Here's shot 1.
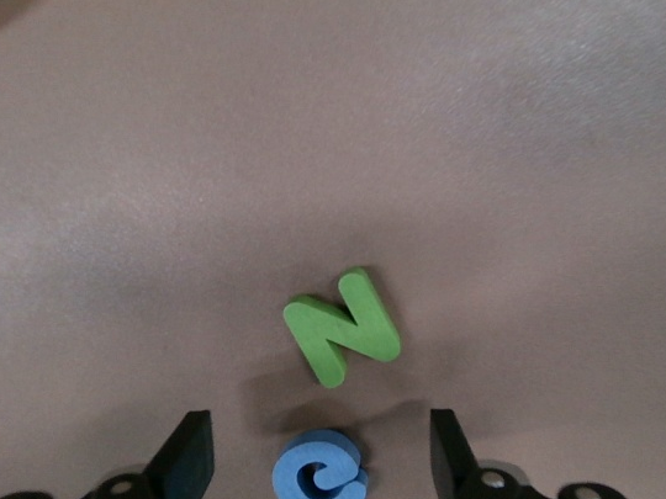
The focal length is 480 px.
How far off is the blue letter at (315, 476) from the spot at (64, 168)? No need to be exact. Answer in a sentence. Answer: Between the spot at (64, 168) and the blue letter at (315, 476), the distance is 135 mm.
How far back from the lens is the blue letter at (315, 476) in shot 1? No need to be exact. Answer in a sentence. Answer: The range from the camera to the blue letter at (315, 476) in shot 1 is 164 mm.
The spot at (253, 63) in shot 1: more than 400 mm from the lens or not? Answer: no
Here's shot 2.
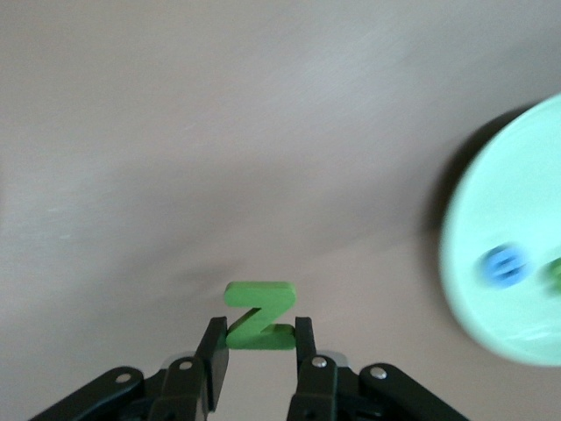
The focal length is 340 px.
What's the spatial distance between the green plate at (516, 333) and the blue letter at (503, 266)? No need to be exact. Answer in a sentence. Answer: Taking depth into account, the green plate at (516, 333) and the blue letter at (503, 266) are 55 mm apart.
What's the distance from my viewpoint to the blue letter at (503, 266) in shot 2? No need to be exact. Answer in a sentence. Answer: The blue letter at (503, 266) in shot 2 lies at roughly 255 mm from the camera.
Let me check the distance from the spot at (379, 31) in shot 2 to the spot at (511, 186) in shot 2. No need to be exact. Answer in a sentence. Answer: Going straight from the spot at (379, 31) in shot 2 to the spot at (511, 186) in shot 2 covers 146 mm.
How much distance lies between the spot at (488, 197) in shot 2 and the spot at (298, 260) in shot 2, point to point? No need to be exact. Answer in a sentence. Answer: The 3D distance between the spot at (488, 197) in shot 2 and the spot at (298, 260) in shot 2 comes to 147 mm.
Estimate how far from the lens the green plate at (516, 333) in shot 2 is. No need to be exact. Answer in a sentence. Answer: The green plate at (516, 333) in shot 2 is at a depth of 259 mm.
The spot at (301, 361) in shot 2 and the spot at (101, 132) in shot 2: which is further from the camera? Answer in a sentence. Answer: Of the spot at (301, 361) in shot 2 and the spot at (101, 132) in shot 2, the one with the larger depth is the spot at (101, 132) in shot 2.
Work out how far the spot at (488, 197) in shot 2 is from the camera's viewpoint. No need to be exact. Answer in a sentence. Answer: The picture puts the spot at (488, 197) in shot 2 at a depth of 247 mm.
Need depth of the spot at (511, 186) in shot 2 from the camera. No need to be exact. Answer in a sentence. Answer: Measured from the camera, the spot at (511, 186) in shot 2 is 246 mm away.
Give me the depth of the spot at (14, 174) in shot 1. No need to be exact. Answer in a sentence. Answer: In camera coordinates, the spot at (14, 174) in shot 1 has a depth of 166 mm.
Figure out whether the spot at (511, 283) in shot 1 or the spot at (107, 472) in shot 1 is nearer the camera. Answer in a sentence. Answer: Comparing the spot at (107, 472) in shot 1 and the spot at (511, 283) in shot 1, the smaller distance from the camera belongs to the spot at (511, 283) in shot 1.
